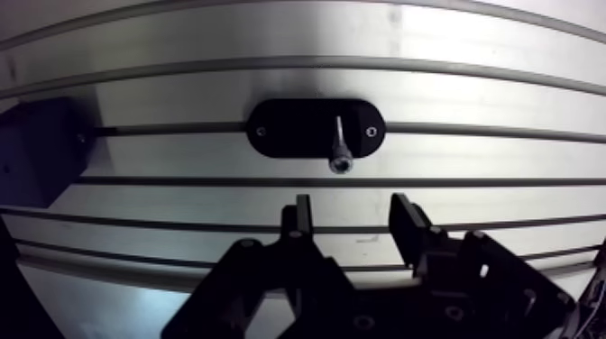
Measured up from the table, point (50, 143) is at 4.1 cm.
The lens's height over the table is 24.9 cm.
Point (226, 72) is 0.0 cm above the table.
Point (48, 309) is 1.6 cm above the table.
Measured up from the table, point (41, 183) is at 6.7 cm.
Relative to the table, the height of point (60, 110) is 1.6 cm.
